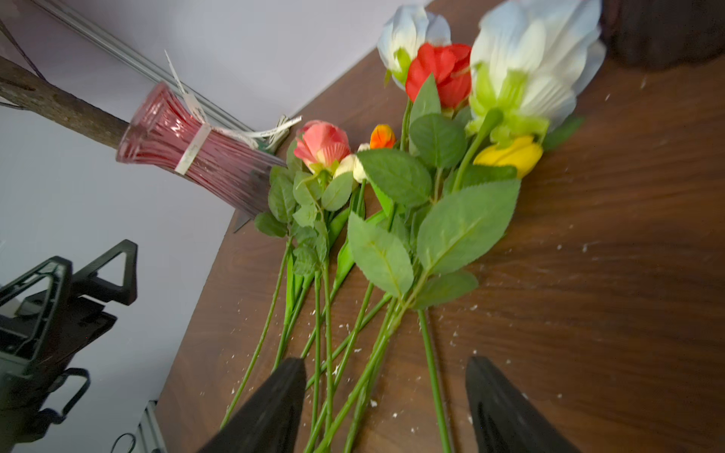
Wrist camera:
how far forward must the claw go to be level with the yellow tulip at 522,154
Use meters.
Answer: About 0.110 m
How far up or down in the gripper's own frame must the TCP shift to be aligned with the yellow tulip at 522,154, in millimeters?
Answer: 52 mm up
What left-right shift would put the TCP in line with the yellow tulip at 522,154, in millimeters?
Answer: 98 mm right
